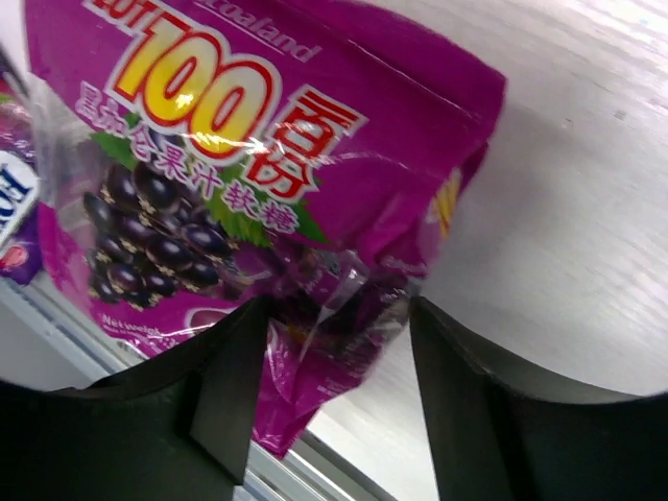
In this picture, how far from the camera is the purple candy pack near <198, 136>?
Maybe 10.1 centimetres.

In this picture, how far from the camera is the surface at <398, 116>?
Maybe 9.1 centimetres.

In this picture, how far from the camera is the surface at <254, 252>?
Maybe 11.7 centimetres.

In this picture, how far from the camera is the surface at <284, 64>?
Maybe 9.4 centimetres.

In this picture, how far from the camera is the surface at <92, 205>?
Maybe 13.8 centimetres.

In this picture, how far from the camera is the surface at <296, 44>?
Maybe 9.4 centimetres.

